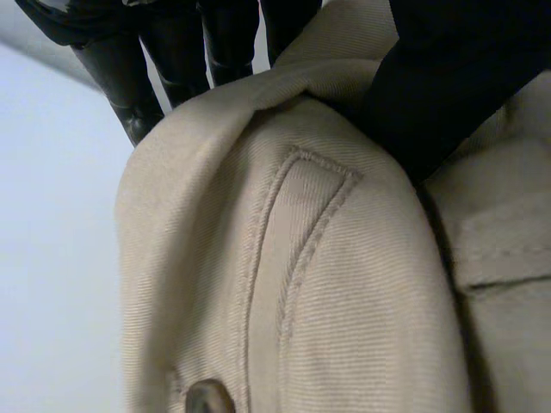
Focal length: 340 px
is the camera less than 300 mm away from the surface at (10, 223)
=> no
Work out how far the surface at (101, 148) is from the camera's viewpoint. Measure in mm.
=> 560 mm
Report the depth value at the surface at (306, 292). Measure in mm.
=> 70 mm
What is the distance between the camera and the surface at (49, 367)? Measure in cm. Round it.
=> 54 cm
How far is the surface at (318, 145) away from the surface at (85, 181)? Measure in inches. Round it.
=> 23 in
